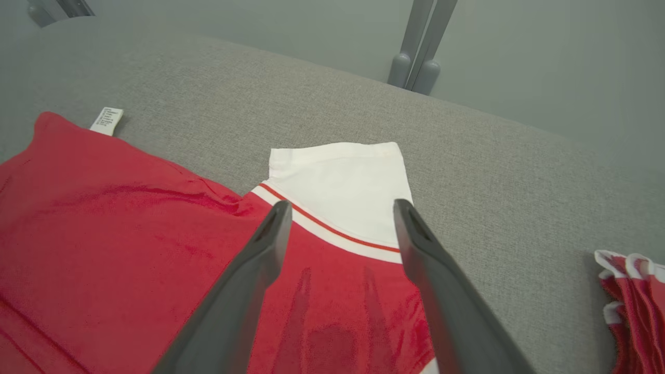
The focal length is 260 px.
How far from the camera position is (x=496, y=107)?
1.908 ft

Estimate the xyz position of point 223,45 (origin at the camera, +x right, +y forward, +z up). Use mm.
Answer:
(-153, 365, 198)

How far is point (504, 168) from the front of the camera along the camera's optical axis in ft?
0.911

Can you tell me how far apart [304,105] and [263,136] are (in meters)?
0.066

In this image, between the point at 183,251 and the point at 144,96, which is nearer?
the point at 183,251

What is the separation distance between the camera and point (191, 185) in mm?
227

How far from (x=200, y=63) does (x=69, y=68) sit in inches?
6.71

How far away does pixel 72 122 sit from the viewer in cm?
27.4

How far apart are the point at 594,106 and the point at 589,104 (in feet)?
0.035

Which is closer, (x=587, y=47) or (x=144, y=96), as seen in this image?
(x=144, y=96)

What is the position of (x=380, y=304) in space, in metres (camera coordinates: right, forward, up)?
(0.038, 0.195, -0.092)

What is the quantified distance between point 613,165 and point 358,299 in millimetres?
360

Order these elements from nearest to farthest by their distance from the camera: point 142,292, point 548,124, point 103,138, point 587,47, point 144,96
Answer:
point 142,292
point 103,138
point 144,96
point 587,47
point 548,124

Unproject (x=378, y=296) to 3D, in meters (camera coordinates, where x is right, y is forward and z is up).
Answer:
(0.037, 0.198, -0.086)

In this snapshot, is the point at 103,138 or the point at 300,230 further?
the point at 103,138

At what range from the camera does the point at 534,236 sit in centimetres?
23.8

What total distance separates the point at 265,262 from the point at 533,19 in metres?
0.588

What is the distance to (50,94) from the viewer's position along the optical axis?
296 millimetres

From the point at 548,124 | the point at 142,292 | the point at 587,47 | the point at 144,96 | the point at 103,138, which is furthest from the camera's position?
the point at 548,124

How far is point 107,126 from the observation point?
26.4cm

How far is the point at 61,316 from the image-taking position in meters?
0.188

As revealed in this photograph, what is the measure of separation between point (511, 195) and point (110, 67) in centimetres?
49.8

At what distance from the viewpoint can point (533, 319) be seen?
0.669 feet
